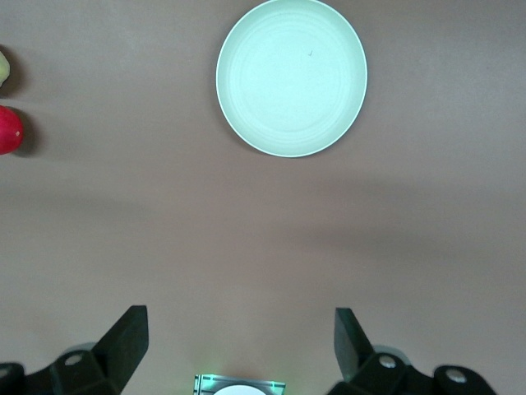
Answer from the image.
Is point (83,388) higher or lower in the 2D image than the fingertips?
lower

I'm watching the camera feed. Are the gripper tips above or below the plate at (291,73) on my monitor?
below

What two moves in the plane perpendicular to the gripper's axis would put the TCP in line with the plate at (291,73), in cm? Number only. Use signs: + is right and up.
(+5.4, +21.3)

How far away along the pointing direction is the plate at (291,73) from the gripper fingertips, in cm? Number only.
35.0

